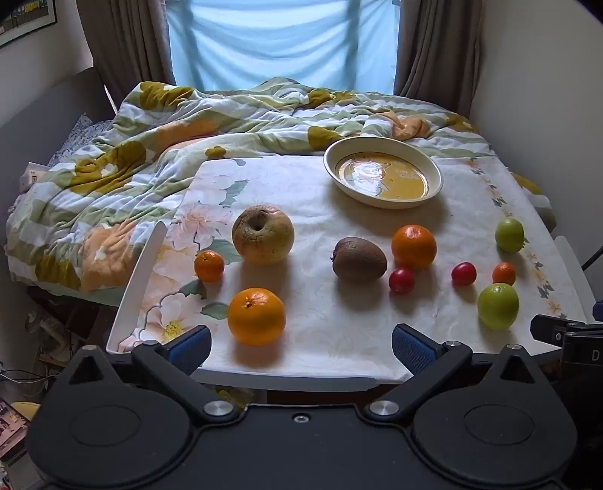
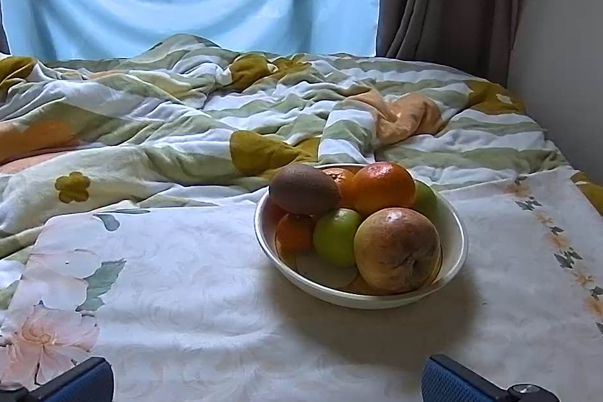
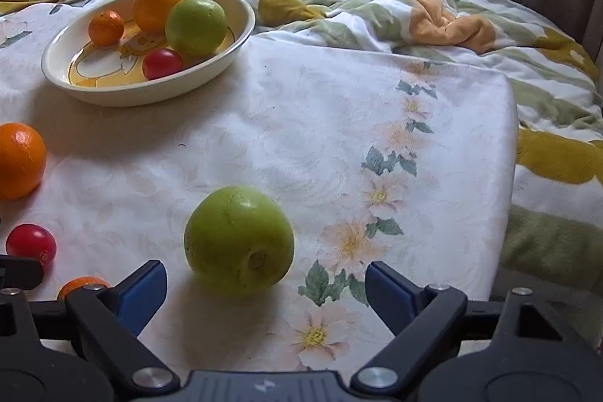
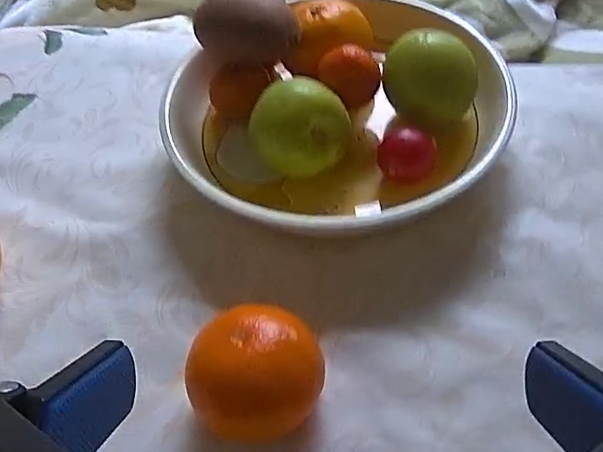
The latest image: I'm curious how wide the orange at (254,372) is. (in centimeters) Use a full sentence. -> The breadth of the orange at (254,372) is about 5.6 centimeters.
